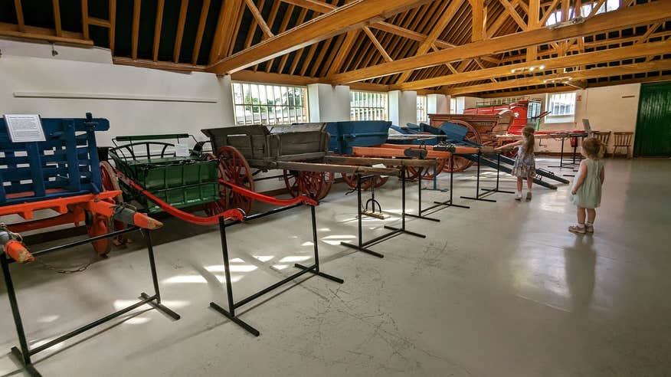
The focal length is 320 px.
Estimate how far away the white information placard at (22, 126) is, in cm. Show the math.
Edge pixels: (3, 115), (45, 140)
Real size ≈ 41.9 cm
Apparent size = √((45 − 3)² + (140 − 115)²) = 49 px
Distance from the camera = focal length × real size / apparent size = 320 × 41.9 / 49 = 273.6 cm
